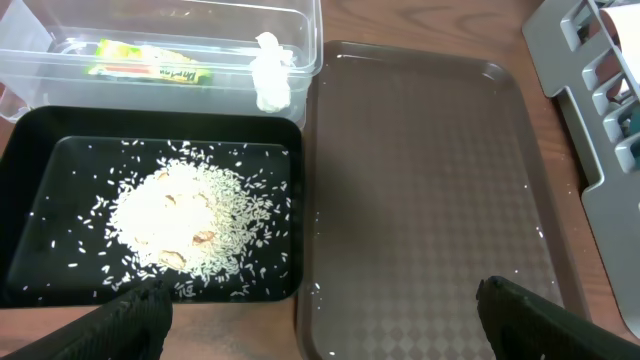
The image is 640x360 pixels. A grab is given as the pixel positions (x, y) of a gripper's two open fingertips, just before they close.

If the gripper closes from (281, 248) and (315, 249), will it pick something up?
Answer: Yes

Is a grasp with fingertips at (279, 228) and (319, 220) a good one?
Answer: Yes

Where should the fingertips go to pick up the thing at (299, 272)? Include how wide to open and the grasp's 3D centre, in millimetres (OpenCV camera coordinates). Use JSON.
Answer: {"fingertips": [[284, 241], [313, 243]], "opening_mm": 30, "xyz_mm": [-24, 62, 325]}

